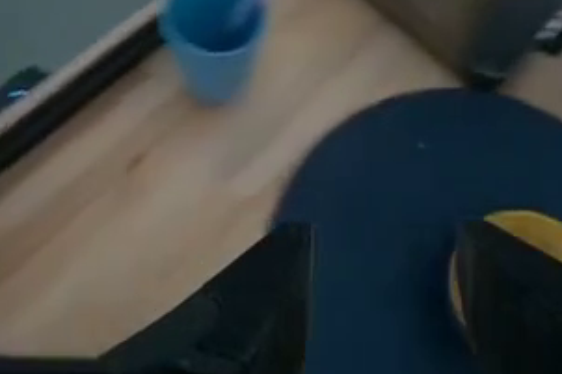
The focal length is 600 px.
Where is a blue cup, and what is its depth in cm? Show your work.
Position in the image: (188, 17)
Endpoints: (174, 55), (262, 12)
Apparent size = sqrt((262 - 174)**2 + (55 - 12)**2) = 98 px
Physical size ~ 7.7 cm
Depth = focal length * physical size / apparent size = 600 * 7.7 / 98 = 47.1 cm
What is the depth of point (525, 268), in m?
0.08
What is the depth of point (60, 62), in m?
1.40
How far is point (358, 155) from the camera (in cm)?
53.9
